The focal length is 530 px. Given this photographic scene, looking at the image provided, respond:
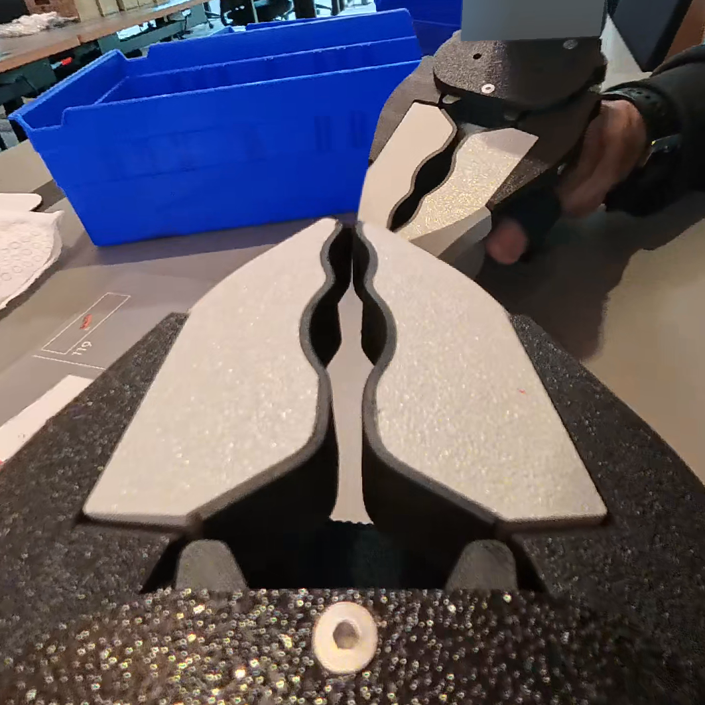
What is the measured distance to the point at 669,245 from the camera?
0.304 metres

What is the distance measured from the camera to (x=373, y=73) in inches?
11.88

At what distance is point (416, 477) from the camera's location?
7.0cm

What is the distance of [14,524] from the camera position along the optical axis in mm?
65

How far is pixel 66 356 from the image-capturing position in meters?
0.289

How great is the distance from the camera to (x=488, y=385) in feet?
0.269

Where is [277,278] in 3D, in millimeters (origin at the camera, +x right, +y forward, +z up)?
(-15, 102, 15)

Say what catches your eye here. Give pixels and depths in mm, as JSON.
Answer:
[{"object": "blue bin", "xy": [213, 140], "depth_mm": 328}]

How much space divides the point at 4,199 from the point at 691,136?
0.538m

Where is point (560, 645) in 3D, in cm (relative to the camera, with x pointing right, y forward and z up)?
(1.9, 5.3, -2.6)

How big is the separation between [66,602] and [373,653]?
3.2cm

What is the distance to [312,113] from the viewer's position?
0.319 m

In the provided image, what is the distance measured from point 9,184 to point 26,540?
572 millimetres

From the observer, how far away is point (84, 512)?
0.067m

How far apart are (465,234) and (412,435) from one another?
14.8 centimetres
